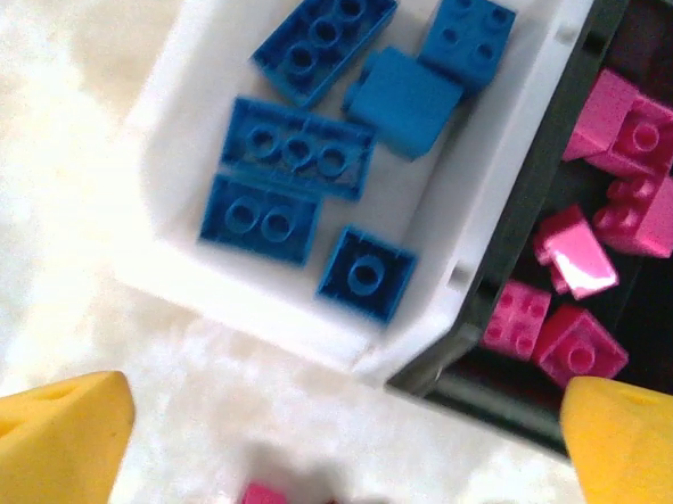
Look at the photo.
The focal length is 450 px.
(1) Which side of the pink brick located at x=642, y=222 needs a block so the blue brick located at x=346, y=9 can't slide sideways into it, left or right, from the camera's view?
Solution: left
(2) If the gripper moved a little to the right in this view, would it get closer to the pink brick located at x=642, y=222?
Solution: yes
